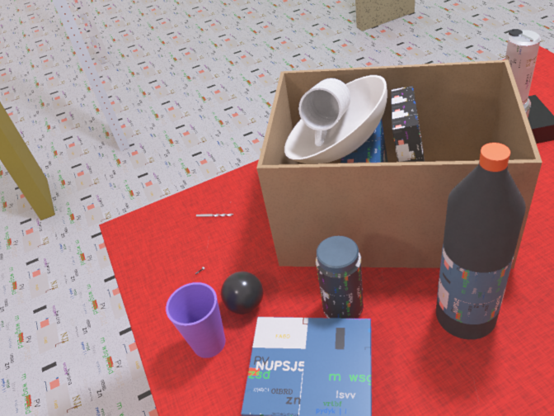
| the bottle at pixel (479, 246) depth from viewpoint (inches) | 24.0 |
| the cup at pixel (194, 309) camera range (inches) | 31.1 |
| camera depth of the box at pixel (406, 125) (inches) | 29.3 |
| the cup at pixel (194, 309) to the jar at pixel (340, 277) straight line (inches) | 9.1 |
| viewer distance to the jar at pixel (340, 277) (inches) | 28.1 |
| camera distance difference the point at (253, 142) vs the point at (532, 306) (inches) | 58.1 |
| the point at (121, 125) camera depth (inches) | 98.0 |
| the point at (87, 59) depth from viewpoint (inches) | 80.3 |
